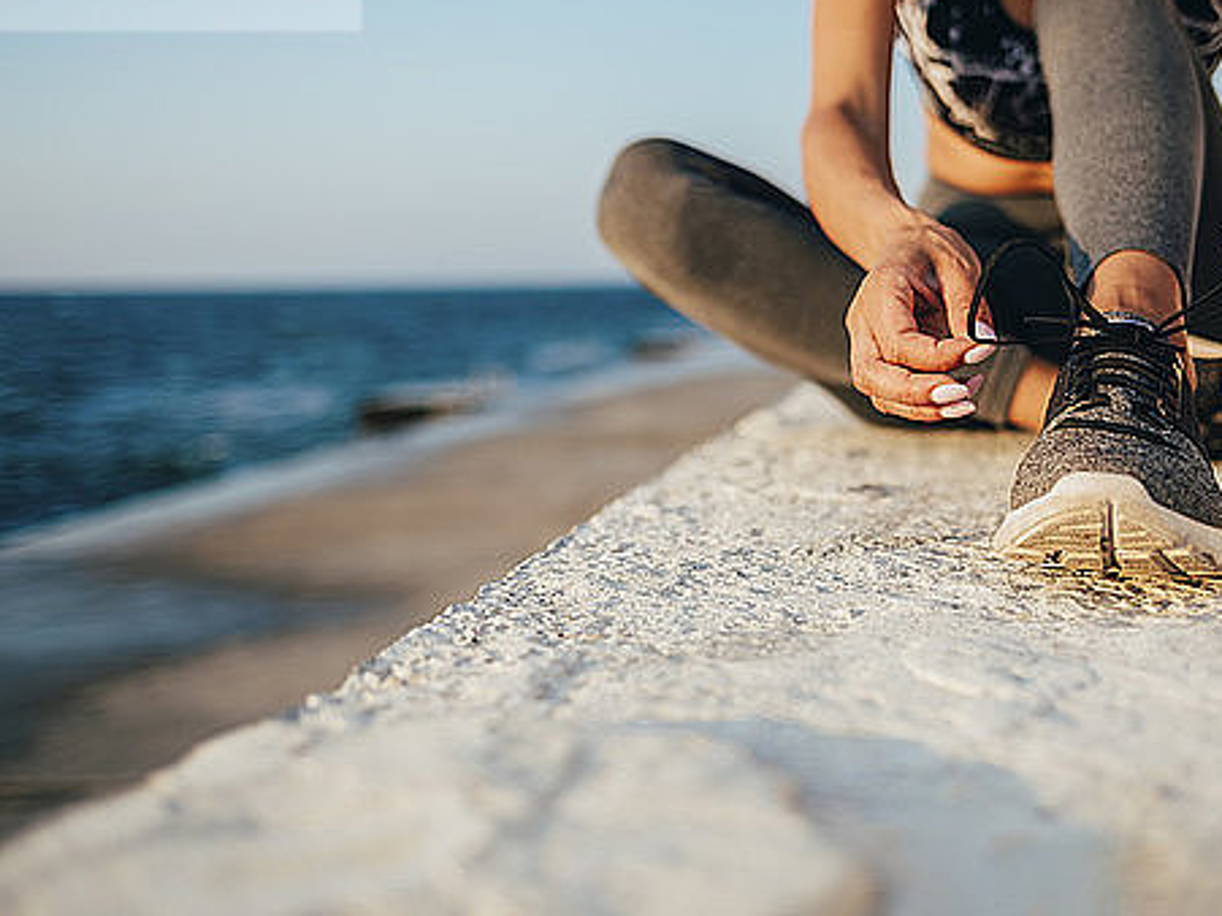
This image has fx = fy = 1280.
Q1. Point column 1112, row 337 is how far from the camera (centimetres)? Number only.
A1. 56.5

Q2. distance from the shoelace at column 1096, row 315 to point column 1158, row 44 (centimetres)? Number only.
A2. 20.1

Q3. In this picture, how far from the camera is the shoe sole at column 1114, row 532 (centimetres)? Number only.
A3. 50.7

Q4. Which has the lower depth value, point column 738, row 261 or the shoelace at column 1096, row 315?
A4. shoelace at column 1096, row 315

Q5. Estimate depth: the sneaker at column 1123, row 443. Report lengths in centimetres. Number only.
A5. 51.3

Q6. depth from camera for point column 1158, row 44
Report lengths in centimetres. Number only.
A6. 68.6

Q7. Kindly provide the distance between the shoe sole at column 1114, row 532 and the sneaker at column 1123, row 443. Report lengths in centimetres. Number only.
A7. 3.6

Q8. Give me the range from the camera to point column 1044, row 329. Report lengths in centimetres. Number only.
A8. 83.0

